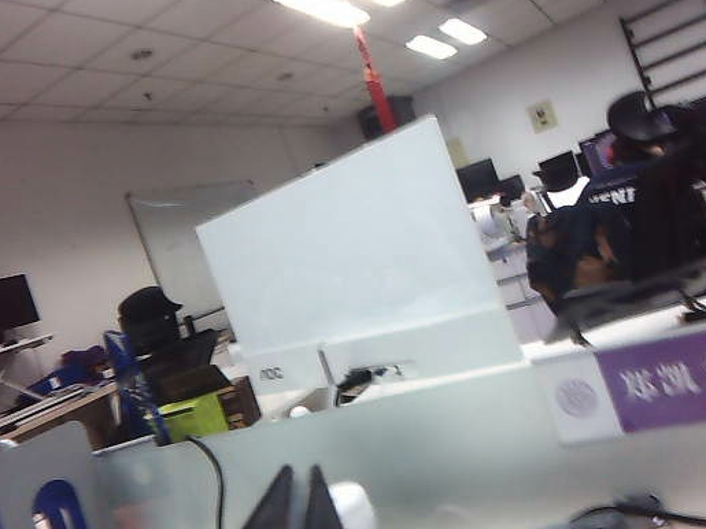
According to the camera on the gripper, do we move up or down to point at the plastic bottle at pixel (x=357, y=515)?
Answer:
Down.
What's the remaining forward stroke to the plastic bottle at pixel (x=357, y=515)?
Answer:
16.3cm.
teleop check: sideways distance from claw to the plastic bottle at pixel (x=357, y=515)?
Answer:
Right: 0.5cm.
